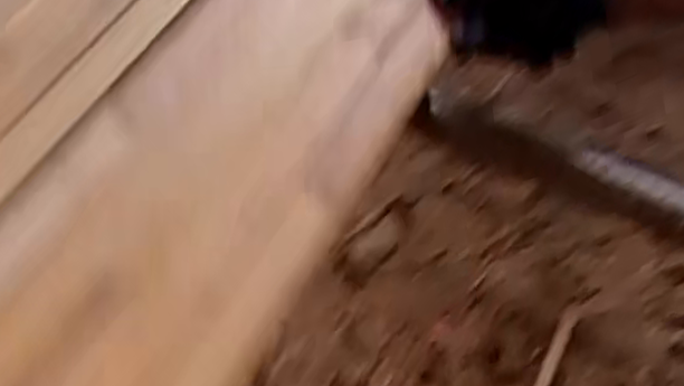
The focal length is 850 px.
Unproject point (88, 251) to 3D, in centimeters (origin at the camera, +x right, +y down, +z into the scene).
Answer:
(-15.1, 3.4, 50.3)

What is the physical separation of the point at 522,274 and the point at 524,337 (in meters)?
0.122

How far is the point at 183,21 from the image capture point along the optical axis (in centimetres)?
63.9

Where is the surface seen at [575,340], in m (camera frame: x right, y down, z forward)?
(0.375, 0.237, 1.389)

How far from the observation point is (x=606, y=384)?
1.385 metres

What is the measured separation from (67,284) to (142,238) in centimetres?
5.1

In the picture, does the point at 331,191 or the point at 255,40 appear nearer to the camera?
the point at 331,191

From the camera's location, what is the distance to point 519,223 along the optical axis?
5.138 feet

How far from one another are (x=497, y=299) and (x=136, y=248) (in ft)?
3.480

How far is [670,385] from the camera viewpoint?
4.618ft

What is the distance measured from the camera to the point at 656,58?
1.710 m

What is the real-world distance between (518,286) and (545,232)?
131 millimetres

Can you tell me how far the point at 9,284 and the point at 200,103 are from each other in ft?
0.588

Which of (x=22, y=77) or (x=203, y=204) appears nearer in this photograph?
(x=203, y=204)

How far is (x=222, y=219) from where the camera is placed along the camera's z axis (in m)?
0.532

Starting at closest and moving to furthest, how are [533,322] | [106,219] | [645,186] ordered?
[106,219] < [645,186] < [533,322]

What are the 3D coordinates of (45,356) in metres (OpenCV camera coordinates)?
(-0.166, 0.091, 0.473)

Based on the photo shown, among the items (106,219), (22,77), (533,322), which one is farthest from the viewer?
(533,322)

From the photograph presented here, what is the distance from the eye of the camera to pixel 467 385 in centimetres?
139.4

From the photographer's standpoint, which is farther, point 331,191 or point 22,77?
point 22,77

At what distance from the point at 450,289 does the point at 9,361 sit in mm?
1092

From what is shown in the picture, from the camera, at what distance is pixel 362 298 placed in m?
1.468

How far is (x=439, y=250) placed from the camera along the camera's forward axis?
153.0 centimetres
